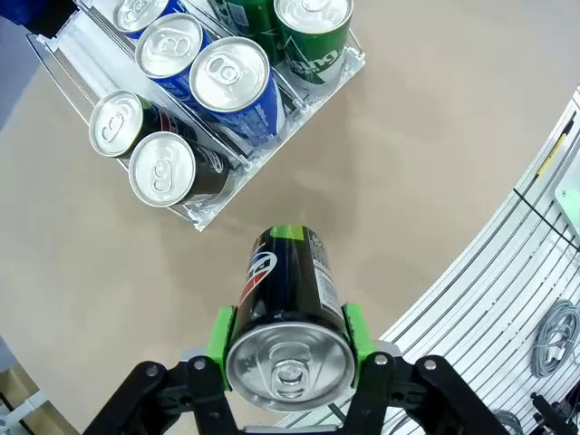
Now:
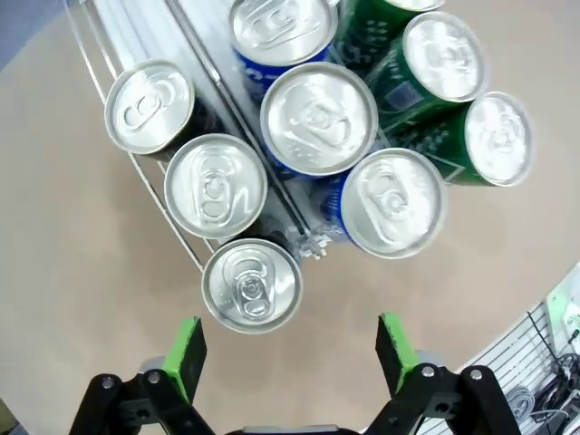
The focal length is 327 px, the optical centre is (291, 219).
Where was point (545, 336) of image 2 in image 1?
[570, 239]
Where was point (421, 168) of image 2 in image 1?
[243, 45]
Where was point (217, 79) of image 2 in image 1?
hidden
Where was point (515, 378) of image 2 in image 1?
[551, 291]
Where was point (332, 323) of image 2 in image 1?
hidden
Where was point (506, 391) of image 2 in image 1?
[545, 307]
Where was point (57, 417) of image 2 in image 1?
[92, 398]
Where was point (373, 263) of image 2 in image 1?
[314, 172]
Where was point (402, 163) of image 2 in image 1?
[227, 47]
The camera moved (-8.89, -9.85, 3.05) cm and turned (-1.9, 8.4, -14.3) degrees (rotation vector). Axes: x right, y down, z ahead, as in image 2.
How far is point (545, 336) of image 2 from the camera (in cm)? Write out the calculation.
In image 1: (570, 239)
Lens distortion: too large to triangulate
Depth: about 48.0 cm
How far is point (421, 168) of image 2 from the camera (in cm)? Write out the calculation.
In image 1: (243, 45)
Lens distortion: too large to triangulate
Depth: about 14.6 cm
